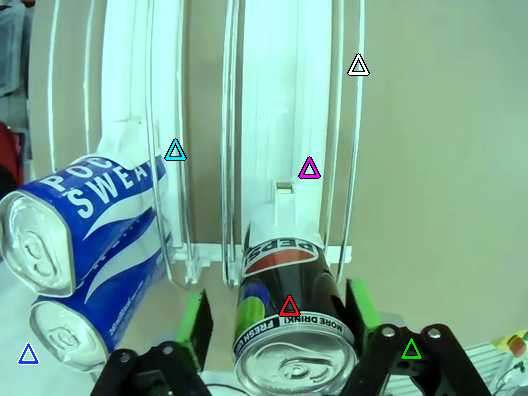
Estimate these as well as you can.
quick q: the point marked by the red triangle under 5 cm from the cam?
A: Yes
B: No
B

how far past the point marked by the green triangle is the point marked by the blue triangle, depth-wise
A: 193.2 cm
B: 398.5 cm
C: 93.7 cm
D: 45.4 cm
C

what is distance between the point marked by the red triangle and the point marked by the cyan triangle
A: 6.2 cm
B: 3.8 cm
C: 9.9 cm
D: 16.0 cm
D

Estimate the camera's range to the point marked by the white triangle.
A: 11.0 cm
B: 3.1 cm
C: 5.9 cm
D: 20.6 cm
D

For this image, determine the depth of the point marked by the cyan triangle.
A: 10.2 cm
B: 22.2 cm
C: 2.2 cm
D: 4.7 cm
B

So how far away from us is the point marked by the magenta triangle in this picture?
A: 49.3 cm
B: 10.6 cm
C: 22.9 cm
C

